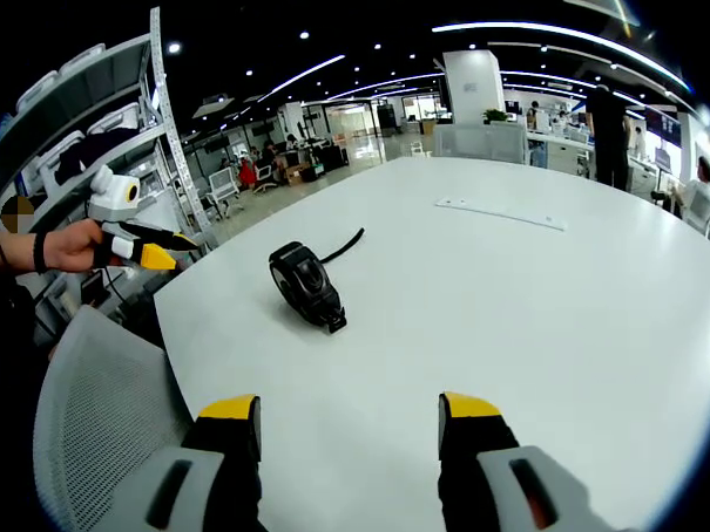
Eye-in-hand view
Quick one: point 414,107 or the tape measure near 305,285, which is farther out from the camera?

point 414,107

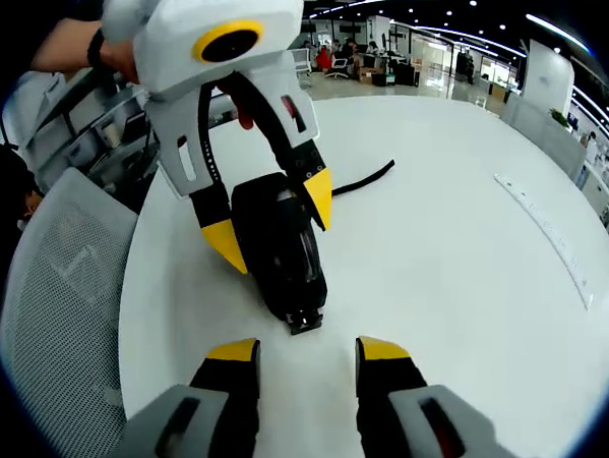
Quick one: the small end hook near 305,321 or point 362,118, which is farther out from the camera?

point 362,118

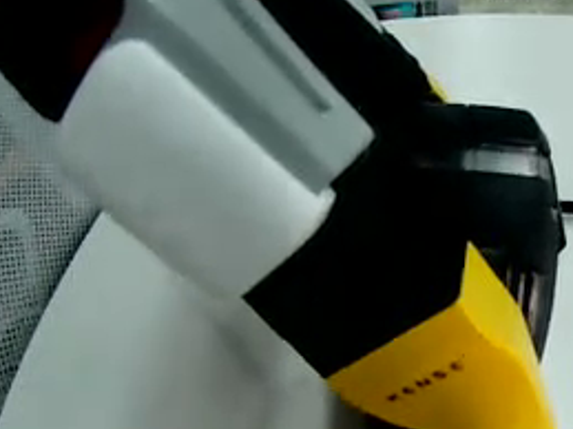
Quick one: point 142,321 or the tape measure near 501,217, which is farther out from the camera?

point 142,321

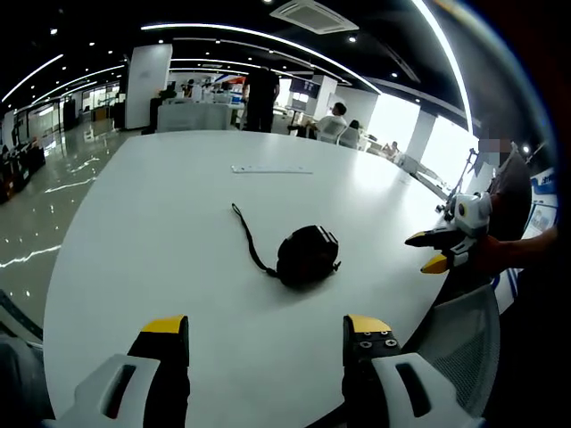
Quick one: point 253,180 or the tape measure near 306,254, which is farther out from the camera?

point 253,180

